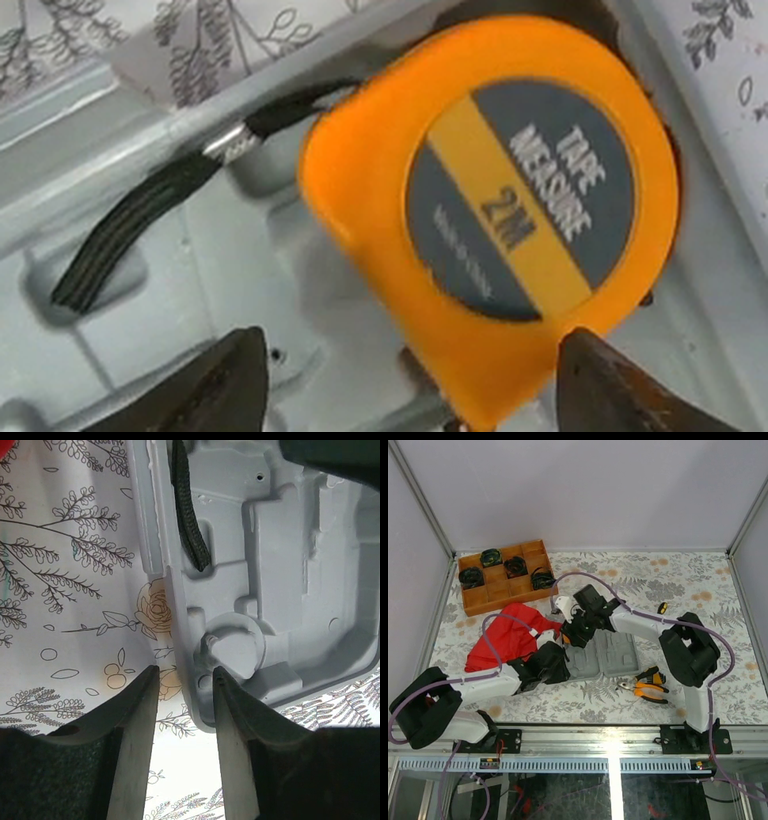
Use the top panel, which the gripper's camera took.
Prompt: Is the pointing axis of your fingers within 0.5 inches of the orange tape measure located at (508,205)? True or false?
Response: false

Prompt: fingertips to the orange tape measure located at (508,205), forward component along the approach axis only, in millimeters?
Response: about 17 millimeters

